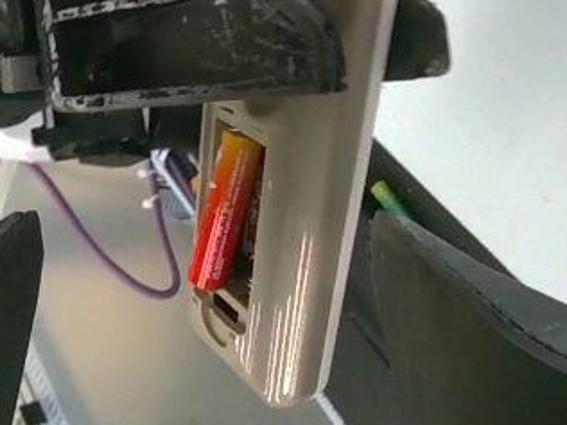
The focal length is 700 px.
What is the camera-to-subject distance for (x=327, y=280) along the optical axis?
0.543 ft

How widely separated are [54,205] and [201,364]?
283 millimetres

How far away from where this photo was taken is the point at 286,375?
6.92 inches

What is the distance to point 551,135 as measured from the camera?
36.9cm

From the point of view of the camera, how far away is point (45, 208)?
0.781 metres

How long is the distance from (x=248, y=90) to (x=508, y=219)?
28.7 centimetres

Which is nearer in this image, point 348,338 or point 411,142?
point 411,142

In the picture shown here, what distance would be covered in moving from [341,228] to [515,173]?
0.828ft

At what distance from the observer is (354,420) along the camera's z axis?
47.7cm

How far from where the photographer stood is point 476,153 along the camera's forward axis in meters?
0.401

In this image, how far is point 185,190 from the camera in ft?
1.929

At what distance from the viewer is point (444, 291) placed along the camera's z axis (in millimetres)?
106

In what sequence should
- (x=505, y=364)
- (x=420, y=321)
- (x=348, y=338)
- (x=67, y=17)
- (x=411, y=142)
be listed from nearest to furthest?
1. (x=505, y=364)
2. (x=420, y=321)
3. (x=67, y=17)
4. (x=411, y=142)
5. (x=348, y=338)

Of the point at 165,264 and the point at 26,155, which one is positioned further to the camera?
the point at 165,264

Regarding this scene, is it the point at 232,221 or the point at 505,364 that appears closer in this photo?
the point at 505,364

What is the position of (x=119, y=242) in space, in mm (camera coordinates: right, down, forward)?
(-157, 29, 664)

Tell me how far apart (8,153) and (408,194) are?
0.256 metres

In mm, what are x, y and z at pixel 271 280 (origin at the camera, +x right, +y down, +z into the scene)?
(-3, 16, 168)

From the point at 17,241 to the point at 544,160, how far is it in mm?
310

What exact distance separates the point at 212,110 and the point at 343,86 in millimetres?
58

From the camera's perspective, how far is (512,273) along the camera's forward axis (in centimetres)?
39.6

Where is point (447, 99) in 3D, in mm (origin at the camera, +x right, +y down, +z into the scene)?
(94, -66, 410)

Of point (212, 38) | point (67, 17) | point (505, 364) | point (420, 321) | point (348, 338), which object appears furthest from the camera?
point (348, 338)
